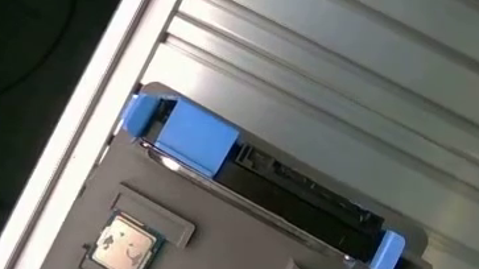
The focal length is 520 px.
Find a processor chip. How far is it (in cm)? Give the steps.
Position in the image: (126, 247)
Edge pixels: (102, 233), (149, 261)
Size in the image = √((149 − 102)² + (261 − 233)²) = 55 px
Physical size ≈ 3.5 cm
Depth = focal length × physical size / size in the image = 520 × 3.5 / 55 = 33.1 cm
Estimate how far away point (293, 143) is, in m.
0.36
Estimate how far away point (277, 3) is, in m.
0.36
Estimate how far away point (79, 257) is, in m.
0.34
